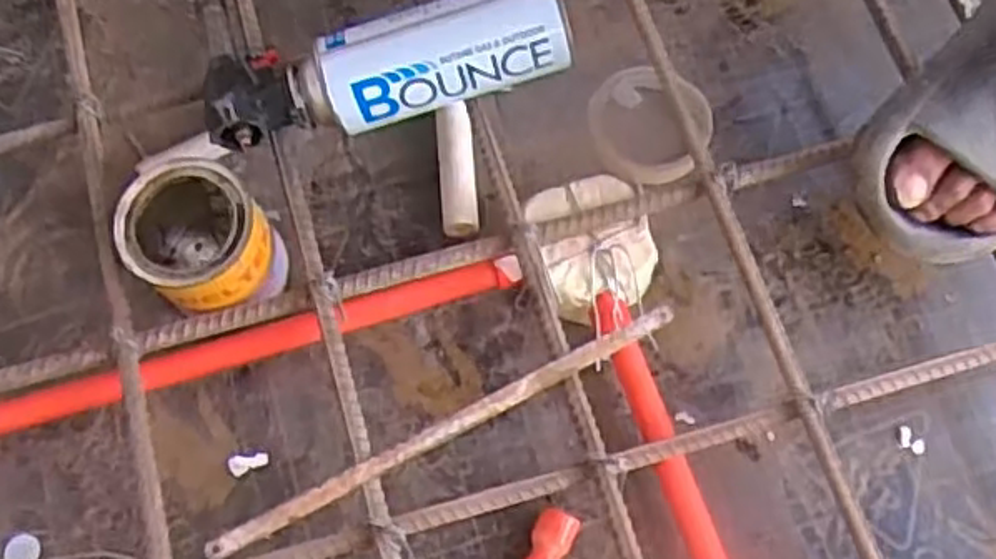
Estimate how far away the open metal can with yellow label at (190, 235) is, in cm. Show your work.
Opposite edges: (112, 238), (283, 238)
Real span ≈ 11.4 cm
Apparent span = 283 - 112 = 171 px
Focal length ≈ 980 px
Depth = focal length * real span / apparent span = 980 * 11.4 / 171 = 65.3 cm
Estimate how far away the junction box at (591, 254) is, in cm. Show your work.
Opposite edges: (588, 176), (634, 306)
Real span ≈ 9.6 cm
Apparent span = sqrt((634 - 588)^2 + (306 - 176)^2) = 138 px
Depth = focal length * real span / apparent span = 980 * 9.6 / 138 = 68.2 cm
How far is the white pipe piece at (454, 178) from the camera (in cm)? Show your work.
Opposite edges: (452, 103), (461, 238)
Real span ≈ 10.0 cm
Apparent span = sqrt((461 - 452)^2 + (238 - 103)^2) = 135 px
Depth = focal length * real span / apparent span = 980 * 10.0 / 135 = 72.6 cm
